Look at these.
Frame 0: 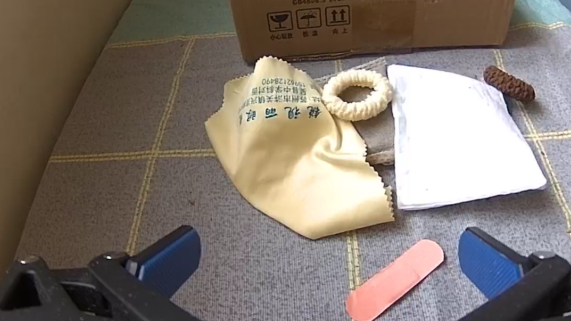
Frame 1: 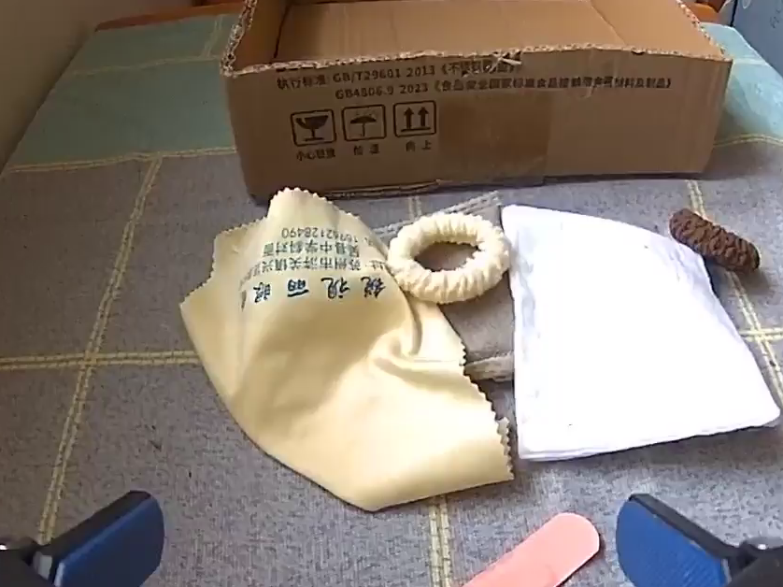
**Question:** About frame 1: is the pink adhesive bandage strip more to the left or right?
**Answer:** right

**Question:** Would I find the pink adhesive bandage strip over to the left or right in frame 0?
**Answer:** right

